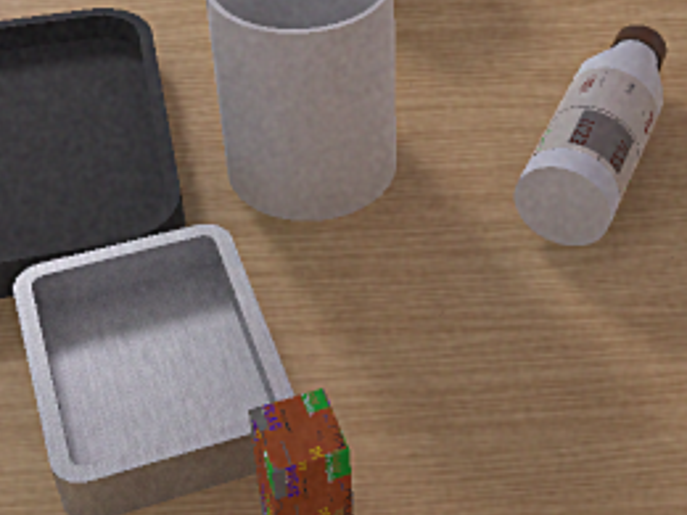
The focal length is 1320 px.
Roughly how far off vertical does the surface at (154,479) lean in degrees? 0
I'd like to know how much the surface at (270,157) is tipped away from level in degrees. 90
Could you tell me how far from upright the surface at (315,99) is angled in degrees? 0
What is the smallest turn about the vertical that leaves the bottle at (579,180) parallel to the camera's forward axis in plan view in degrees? 27
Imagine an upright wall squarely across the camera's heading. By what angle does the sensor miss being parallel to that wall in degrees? 44
